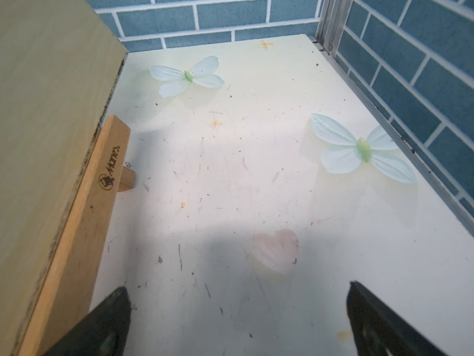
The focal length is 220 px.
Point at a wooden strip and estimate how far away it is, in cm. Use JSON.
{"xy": [62, 306], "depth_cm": 10.1}
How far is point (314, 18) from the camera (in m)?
0.41
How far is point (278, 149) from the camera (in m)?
0.23
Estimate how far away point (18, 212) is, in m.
0.11
